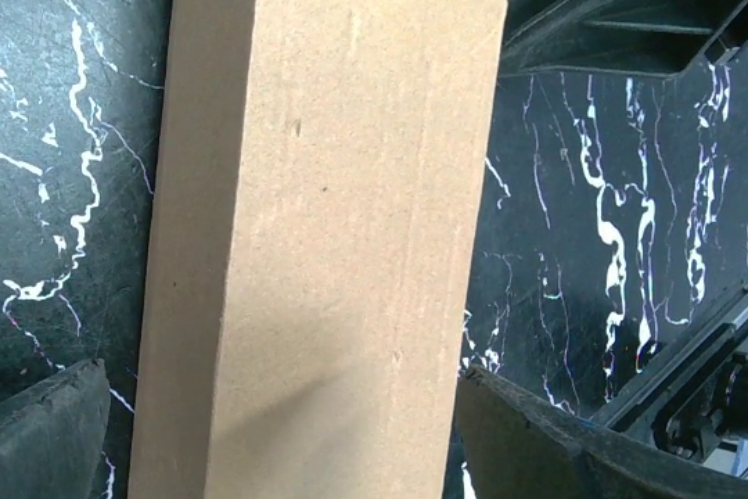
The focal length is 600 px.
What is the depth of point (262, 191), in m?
0.147
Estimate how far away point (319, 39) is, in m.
0.150
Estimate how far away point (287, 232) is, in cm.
15.3
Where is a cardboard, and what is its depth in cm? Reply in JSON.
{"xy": [331, 68], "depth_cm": 15.4}
